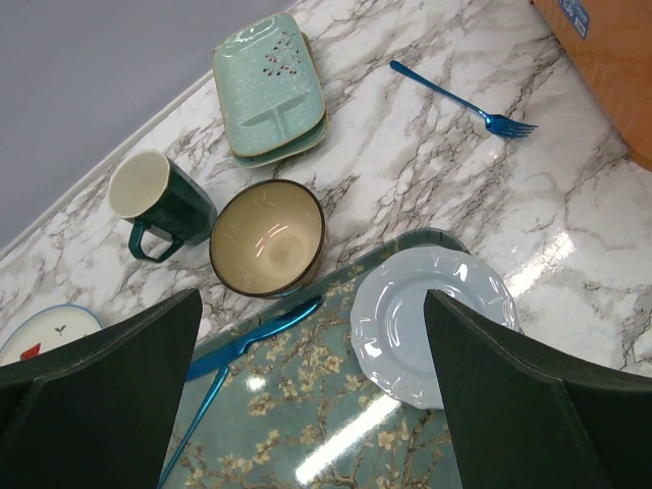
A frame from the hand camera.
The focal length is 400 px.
The distance between the lens and the spot at pixel (557,397) is 63 mm.
In camera coordinates, the spot at pixel (193,297) has a depth of 144 mm.
Between the spot at pixel (109,74) and the spot at pixel (157,234), the one closer to the camera is the spot at pixel (157,234).
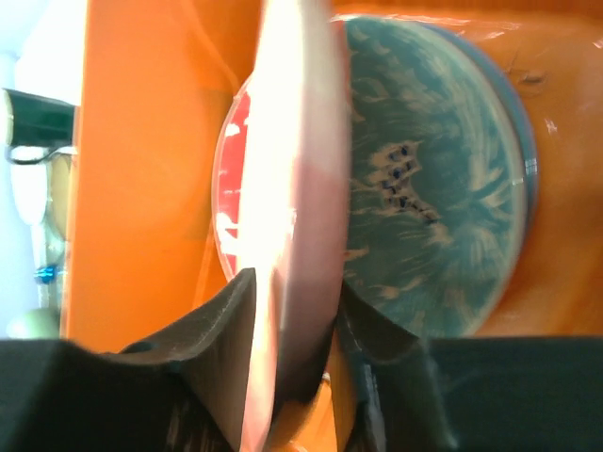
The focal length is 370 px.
The distance between the lens and the spot at pixel (269,358) is 120 mm.
In camera coordinates, the spot at pixel (310,53) has a depth of 113 mm.
Between the spot at pixel (59,221) and the spot at pixel (328,270), the one closer to the camera is the spot at pixel (328,270).
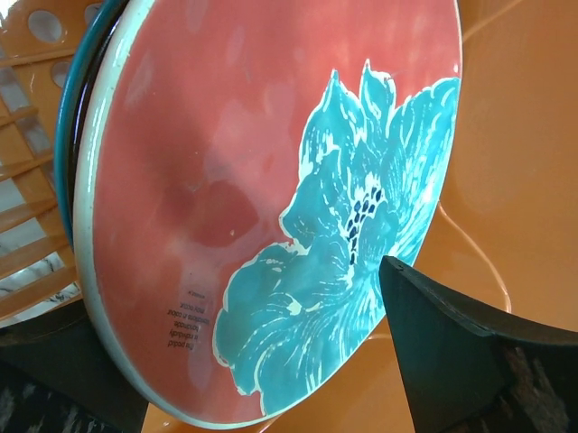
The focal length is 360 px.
The distance between the lens and the spot at pixel (116,154) is 77 mm.
In camera coordinates, the spot at pixel (393,120) has a depth of 166 mm.
Between the spot at pixel (338,126) and the spot at pixel (144,265), the one closer to the camera is the spot at pixel (144,265).
